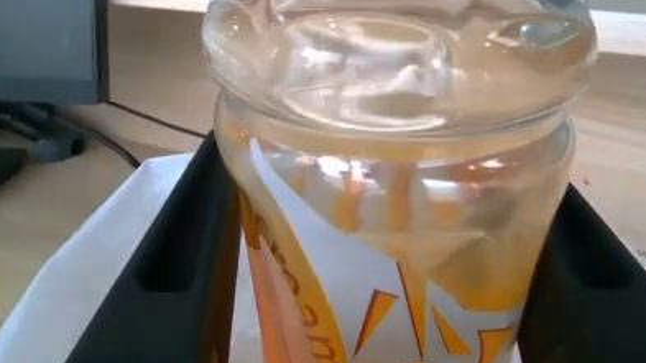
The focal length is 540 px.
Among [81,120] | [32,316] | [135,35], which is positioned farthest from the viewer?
[81,120]

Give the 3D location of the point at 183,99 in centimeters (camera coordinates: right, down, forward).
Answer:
(-12.0, -7.1, 46.0)

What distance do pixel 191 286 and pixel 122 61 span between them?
429mm

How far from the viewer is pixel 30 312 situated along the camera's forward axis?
15.7 centimetres

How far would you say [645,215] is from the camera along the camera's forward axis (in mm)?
370

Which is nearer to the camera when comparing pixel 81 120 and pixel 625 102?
pixel 625 102

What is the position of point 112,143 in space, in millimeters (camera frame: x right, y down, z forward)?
(-197, -36, 504)

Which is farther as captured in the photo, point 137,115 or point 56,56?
point 137,115

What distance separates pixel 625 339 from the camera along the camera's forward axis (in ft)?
0.237

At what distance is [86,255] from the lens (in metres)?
0.173

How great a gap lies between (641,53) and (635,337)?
0.672ft

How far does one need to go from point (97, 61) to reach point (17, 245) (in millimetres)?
148

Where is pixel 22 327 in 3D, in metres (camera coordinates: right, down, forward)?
(-0.085, 0.041, 0.154)

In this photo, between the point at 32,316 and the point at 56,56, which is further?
the point at 56,56

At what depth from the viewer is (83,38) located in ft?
1.071

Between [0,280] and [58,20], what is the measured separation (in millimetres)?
168

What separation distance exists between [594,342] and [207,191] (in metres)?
0.066

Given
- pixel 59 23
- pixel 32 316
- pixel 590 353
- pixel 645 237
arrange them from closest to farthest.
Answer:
pixel 590 353 → pixel 32 316 → pixel 59 23 → pixel 645 237

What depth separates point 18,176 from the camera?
1.522ft

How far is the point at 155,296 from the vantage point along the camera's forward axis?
0.078 meters

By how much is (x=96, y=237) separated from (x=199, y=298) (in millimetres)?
113

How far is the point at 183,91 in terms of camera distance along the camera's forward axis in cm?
45.6

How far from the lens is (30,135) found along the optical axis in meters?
0.506
